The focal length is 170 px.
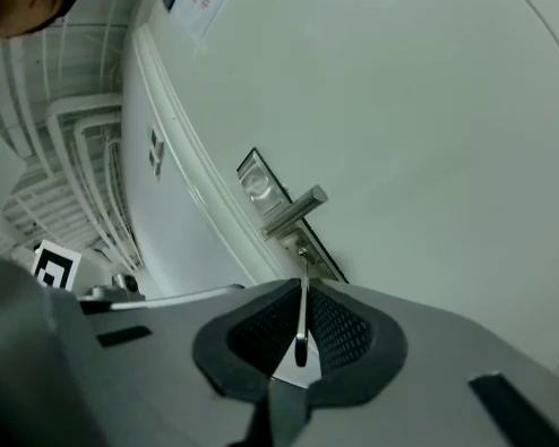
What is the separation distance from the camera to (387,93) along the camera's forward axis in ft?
0.422

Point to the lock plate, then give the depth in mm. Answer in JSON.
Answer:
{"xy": [267, 197], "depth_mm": 293}

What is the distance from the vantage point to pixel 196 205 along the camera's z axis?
0.487 meters

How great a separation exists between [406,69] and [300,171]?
19.0 cm

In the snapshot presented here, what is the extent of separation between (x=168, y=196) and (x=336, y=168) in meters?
0.678

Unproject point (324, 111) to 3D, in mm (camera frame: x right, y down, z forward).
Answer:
(53, -141, 181)

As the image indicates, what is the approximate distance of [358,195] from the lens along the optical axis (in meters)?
0.206

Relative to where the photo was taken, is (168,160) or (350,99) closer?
(350,99)

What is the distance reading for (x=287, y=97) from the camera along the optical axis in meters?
0.200

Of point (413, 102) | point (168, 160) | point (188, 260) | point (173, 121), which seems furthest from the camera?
point (188, 260)

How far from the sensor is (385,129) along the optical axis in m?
0.150

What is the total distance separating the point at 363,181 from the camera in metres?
0.194

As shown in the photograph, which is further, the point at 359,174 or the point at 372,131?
the point at 359,174

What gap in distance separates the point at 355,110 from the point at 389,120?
0.042 m

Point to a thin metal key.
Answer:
(301, 314)

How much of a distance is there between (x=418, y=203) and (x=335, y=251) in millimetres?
147

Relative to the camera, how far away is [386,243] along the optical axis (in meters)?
0.212

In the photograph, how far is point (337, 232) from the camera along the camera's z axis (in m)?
0.252

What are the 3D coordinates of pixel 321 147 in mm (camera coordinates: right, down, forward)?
(55, -100, 206)
